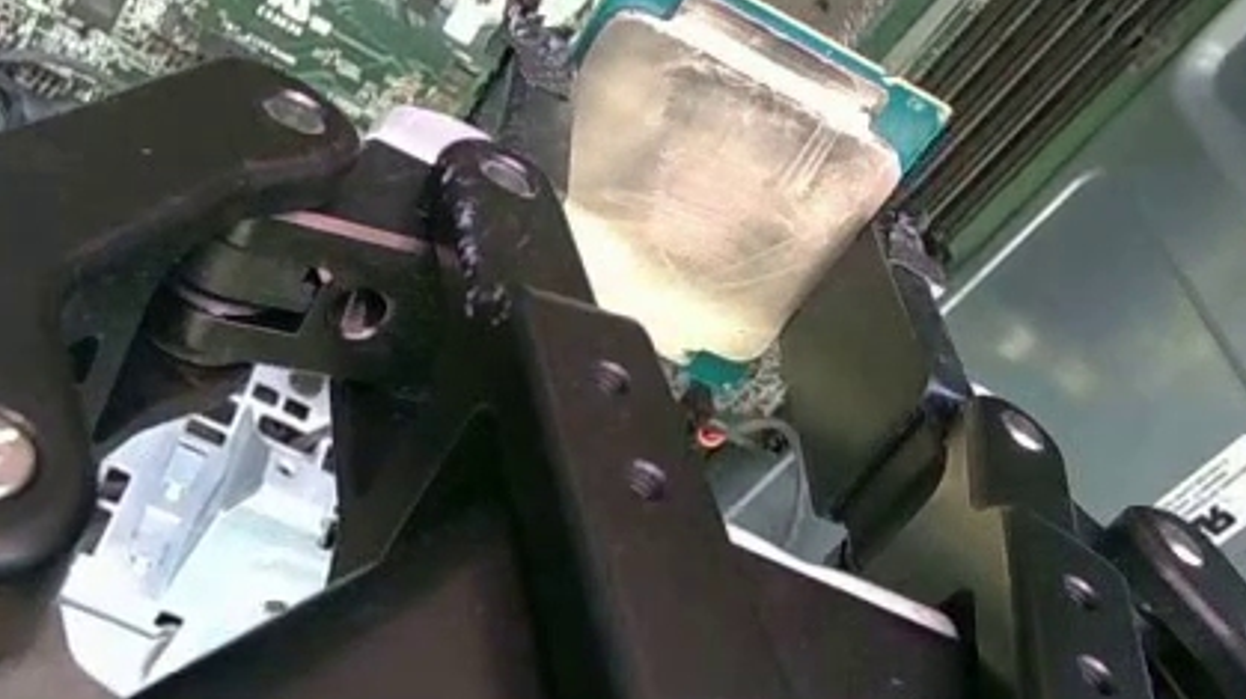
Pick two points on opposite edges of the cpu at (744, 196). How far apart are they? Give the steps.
Real size ≈ 4.0 cm
Edge pixels: (572, 96), (839, 251)
Size in pixels = sqrt((839 - 572)^2 + (251 - 96)^2) = 309 px
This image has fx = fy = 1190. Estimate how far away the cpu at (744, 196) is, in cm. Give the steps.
Distance = focal length * real size / size in pixels = 1190 * 4.0 / 309 = 15.4 cm
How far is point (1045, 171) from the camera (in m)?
0.300
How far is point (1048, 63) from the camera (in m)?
0.281
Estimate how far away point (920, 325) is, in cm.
13.4
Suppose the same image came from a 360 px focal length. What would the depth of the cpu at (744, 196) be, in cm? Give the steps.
Distance = focal length * real size / size in pixels = 360 * 4.0 / 309 = 4.7 cm
